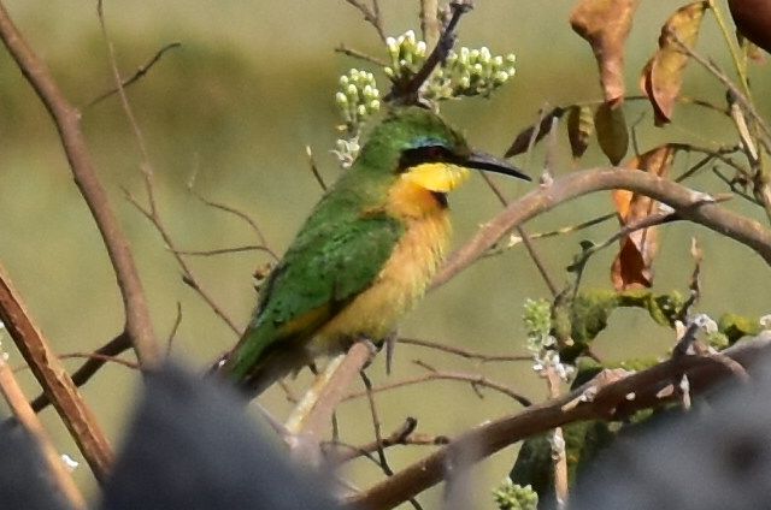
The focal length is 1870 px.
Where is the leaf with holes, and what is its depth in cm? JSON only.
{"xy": [633, 213], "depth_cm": 51.2}
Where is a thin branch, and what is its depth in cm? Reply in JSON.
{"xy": [452, 378], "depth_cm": 50.1}
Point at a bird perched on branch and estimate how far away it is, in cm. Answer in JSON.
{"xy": [359, 250], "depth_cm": 58.2}
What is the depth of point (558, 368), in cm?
47.5
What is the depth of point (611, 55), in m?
0.487
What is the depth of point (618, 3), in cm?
47.9
